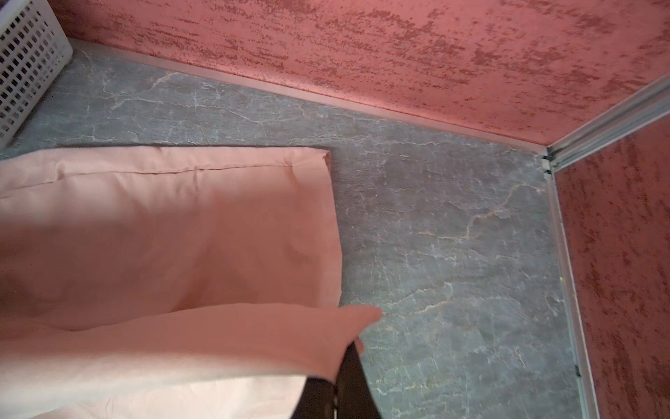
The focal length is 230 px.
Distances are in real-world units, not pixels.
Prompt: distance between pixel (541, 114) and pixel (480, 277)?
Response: 11.4 inches.

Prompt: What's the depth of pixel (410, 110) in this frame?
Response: 16.6 inches.

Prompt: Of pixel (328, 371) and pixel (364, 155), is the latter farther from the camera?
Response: Yes.

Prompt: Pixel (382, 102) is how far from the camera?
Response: 16.8 inches.

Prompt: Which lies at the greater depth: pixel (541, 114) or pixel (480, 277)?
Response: Pixel (541, 114).

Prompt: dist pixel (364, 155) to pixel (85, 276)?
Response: 15.9 inches.

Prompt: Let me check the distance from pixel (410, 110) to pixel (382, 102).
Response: 2.1 inches.

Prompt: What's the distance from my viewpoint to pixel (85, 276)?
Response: 11.3 inches.

